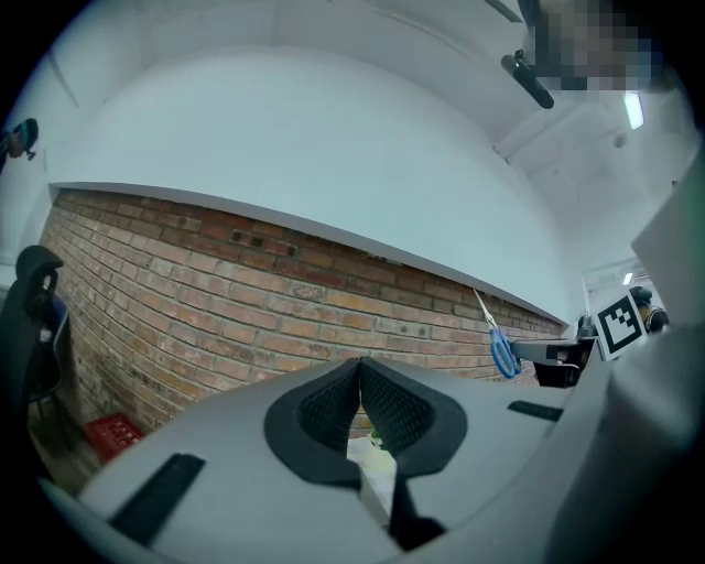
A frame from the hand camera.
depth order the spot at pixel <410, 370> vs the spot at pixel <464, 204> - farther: spot at pixel <464, 204>
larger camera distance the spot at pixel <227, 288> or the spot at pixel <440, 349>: spot at pixel <440, 349>
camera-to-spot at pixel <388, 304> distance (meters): 0.591
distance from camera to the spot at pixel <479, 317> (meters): 0.728
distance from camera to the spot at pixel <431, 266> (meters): 0.549
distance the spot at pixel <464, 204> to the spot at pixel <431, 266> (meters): 0.365
